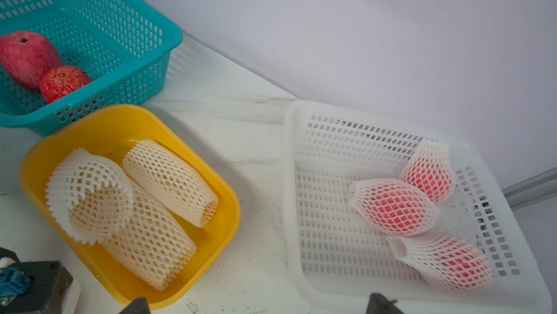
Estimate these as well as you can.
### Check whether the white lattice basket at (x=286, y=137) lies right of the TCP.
yep

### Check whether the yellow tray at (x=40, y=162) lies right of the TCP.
nope

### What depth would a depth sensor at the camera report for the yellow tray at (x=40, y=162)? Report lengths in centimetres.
27.4 cm

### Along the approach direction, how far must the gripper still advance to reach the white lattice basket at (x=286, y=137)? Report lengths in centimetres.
23.7 cm

